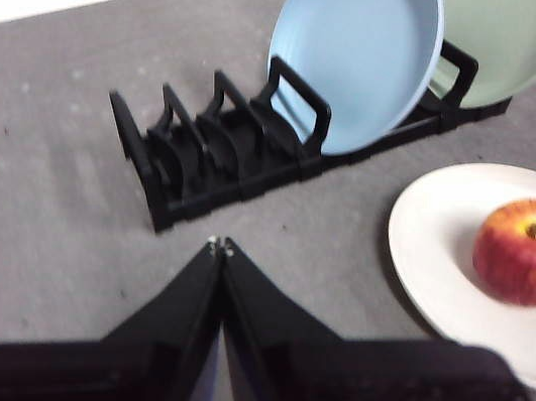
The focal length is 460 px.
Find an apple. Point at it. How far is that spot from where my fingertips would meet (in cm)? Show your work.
Where the fingertips would meet: pixel (220, 253), depth ≈ 13.3 cm
Apple: pixel (509, 250), depth ≈ 30.9 cm
Ahead = object depth − fingertip depth = 30.9 − 13.3 = 17.6 cm
Right of the fingertips ≈ 19.3 cm
Down from the fingertips ≈ 3.3 cm
Total distance = √(ahead² + right² + down²) = √(17.6² + 19.3² + 3.3²) = 26.3 cm
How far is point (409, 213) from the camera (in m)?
0.385
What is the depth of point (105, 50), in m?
0.630
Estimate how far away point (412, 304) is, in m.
0.343
